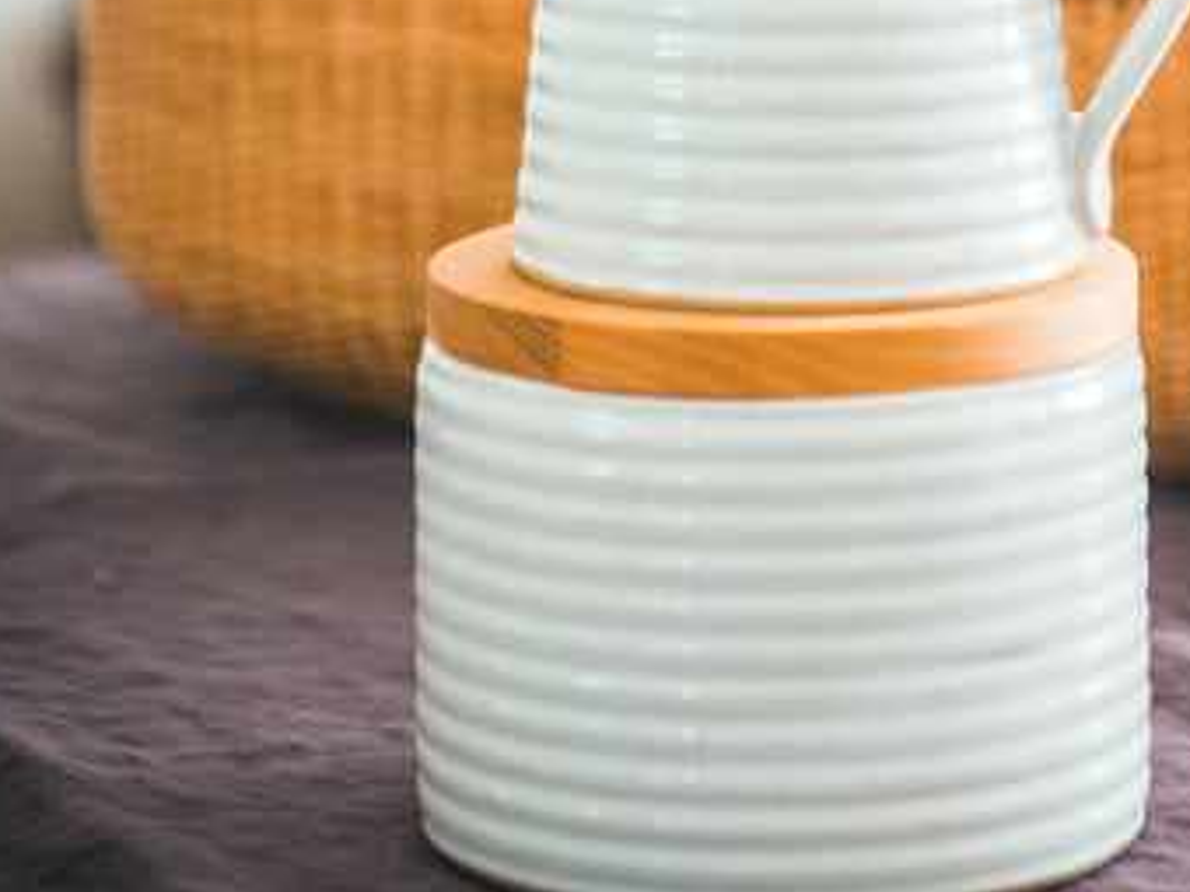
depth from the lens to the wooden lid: 62 cm
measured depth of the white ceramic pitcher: 62 cm
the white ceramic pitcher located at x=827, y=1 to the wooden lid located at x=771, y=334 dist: 5 cm
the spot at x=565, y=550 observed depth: 63 cm
